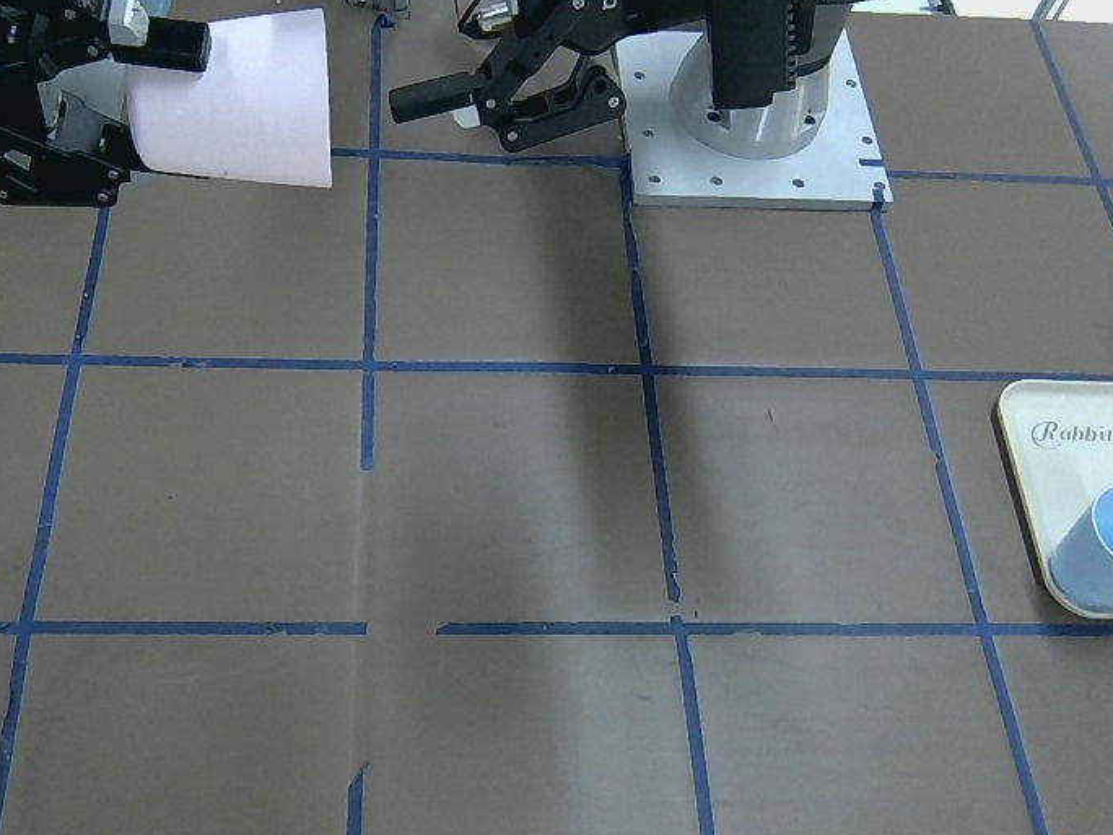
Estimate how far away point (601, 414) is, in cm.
95.6
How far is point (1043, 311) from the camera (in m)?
1.033
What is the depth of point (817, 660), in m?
0.858
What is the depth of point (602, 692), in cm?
83.3
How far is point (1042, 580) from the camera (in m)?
0.888
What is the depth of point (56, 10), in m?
0.441
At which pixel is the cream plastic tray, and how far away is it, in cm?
(1068, 445), 95.9 cm
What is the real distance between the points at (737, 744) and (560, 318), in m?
0.393
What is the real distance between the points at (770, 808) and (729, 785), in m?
0.031
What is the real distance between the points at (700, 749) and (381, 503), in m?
0.305
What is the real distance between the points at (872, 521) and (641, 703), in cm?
25.7
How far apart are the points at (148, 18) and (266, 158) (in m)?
0.072
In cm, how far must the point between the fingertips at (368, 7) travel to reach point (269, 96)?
6.0
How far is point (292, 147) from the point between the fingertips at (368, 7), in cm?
6.9
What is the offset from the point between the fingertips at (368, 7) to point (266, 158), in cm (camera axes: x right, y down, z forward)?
-4.5, 6.4, 0.6
